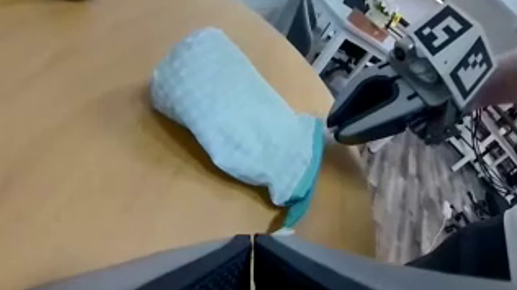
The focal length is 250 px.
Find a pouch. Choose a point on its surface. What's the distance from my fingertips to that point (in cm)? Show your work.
Where the fingertips would meet: at (271, 229), depth ~ 11.0 cm
Pouch: at (226, 117), depth ~ 21.0 cm
Ahead = object depth - fingertip depth = 21.0 - 11.0 = 10.0 cm
Right of the fingertips ~ -3.2 cm
Down from the fingertips ~ -5.2 cm
Distance = sqrt(ahead**2 + right**2 + down**2) = sqrt(10.0**2 + (-3.2)**2 + (-5.2)**2) = 11.7 cm
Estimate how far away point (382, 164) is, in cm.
210.3
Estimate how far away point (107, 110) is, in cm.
19.6
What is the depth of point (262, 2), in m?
1.777
